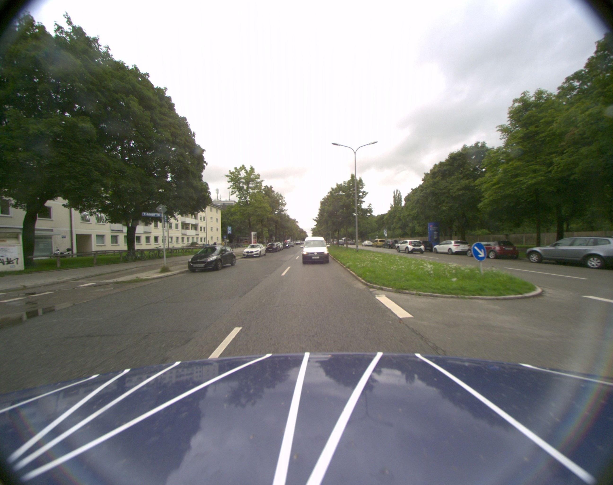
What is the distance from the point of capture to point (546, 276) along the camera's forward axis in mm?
8768

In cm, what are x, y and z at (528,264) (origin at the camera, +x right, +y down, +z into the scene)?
(1357, 120, 1321)

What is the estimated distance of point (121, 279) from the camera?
10556mm

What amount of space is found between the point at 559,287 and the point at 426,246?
1564cm

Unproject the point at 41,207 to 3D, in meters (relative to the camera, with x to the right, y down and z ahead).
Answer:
(-16.38, -2.32, 13.24)

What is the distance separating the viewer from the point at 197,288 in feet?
27.2

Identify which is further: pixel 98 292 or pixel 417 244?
pixel 417 244

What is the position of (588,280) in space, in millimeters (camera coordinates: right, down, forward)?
(10265, 1316, 7870)

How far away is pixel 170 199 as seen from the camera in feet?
55.3

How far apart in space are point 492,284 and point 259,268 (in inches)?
431

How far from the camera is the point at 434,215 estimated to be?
27.2 meters

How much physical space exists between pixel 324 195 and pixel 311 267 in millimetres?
21916

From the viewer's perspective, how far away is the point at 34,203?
11271 millimetres

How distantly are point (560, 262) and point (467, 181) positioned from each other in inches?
457

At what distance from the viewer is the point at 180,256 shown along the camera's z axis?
2235cm

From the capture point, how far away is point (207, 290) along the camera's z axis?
783 cm

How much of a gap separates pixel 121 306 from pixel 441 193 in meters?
28.6

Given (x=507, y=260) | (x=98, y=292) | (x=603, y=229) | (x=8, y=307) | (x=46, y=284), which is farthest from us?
(x=603, y=229)

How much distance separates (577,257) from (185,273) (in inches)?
837

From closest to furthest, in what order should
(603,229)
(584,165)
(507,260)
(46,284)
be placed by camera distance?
(46,284), (584,165), (507,260), (603,229)

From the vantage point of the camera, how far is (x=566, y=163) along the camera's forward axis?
12.4 m

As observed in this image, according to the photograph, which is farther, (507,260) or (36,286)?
(507,260)

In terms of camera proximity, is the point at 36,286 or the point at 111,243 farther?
the point at 111,243
